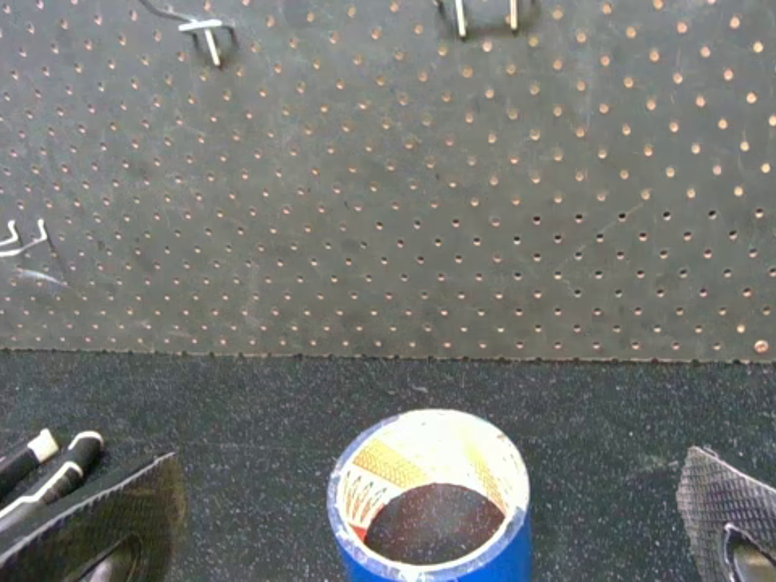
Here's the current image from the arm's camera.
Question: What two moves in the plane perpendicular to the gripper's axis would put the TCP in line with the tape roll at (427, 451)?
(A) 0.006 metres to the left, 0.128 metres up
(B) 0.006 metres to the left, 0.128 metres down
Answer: (B) 0.006 metres to the left, 0.128 metres down

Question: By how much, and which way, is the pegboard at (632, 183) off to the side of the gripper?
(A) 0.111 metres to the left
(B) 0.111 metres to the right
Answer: (B) 0.111 metres to the right

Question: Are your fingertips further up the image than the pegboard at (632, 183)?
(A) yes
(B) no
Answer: (B) no

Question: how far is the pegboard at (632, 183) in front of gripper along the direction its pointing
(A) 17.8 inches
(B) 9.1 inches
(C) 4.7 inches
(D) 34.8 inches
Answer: (B) 9.1 inches

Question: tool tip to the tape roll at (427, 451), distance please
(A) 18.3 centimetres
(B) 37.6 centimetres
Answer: (A) 18.3 centimetres

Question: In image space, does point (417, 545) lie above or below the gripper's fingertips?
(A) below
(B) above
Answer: (A) below

